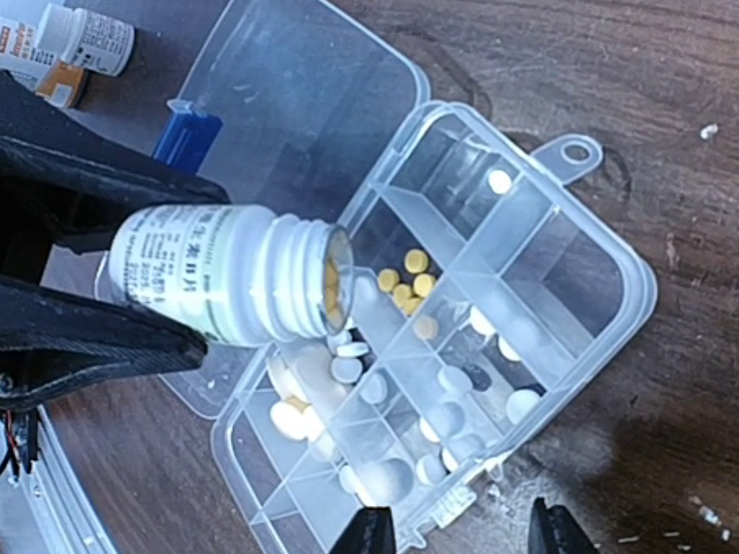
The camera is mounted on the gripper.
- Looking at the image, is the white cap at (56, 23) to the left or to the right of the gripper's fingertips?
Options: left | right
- left
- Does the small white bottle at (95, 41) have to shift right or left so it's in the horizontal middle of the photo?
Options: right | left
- right
